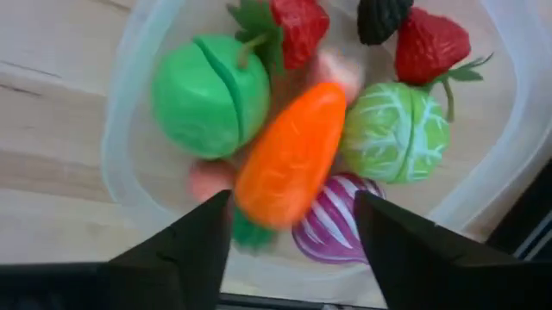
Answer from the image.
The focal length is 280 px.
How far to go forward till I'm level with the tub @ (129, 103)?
0.053 meters.
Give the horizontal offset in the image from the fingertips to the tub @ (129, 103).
0.089 meters left.
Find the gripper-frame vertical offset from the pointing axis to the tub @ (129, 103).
0.030 meters up.
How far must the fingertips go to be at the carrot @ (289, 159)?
0.019 meters.
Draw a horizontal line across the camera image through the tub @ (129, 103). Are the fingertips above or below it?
Below.
